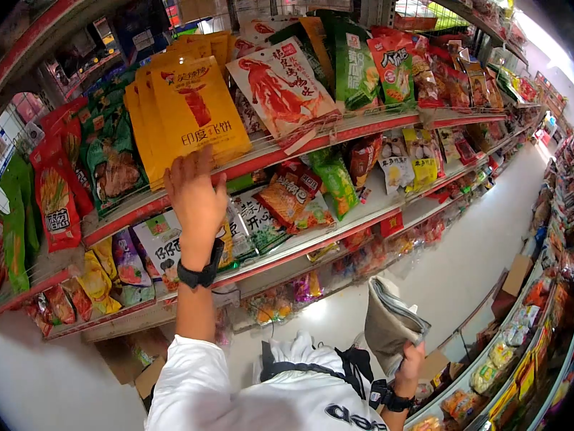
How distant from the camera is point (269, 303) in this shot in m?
1.136

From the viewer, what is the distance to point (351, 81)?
38.9 cm

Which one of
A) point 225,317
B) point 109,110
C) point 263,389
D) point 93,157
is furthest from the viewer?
point 225,317

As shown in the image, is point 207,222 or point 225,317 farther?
point 225,317

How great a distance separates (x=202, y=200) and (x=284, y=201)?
14.12 inches

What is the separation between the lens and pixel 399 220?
0.950m

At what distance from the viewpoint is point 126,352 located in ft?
3.214

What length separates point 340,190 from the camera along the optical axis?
2.039ft

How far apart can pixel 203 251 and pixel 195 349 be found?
0.497ft

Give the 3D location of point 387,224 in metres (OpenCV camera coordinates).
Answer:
(0.455, 0.040, 0.931)

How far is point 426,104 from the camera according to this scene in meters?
0.525

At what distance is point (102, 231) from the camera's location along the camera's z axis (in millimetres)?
321

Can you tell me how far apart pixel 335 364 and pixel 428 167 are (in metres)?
0.721

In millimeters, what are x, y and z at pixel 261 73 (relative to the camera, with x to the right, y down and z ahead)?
(-46, -274, 364)

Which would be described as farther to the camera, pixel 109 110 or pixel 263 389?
pixel 109 110

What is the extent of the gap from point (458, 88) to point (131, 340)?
2059 millimetres

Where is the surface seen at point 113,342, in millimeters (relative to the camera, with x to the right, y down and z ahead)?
(-1122, 828, 928)

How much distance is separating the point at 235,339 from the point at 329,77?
141.3cm

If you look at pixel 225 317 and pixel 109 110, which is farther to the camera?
pixel 225 317

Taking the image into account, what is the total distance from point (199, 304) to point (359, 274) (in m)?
1.100

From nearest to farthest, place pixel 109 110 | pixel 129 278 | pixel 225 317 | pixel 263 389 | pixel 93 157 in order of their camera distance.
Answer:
pixel 263 389 → pixel 93 157 → pixel 109 110 → pixel 129 278 → pixel 225 317

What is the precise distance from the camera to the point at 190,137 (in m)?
0.347

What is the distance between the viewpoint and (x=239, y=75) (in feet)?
1.170
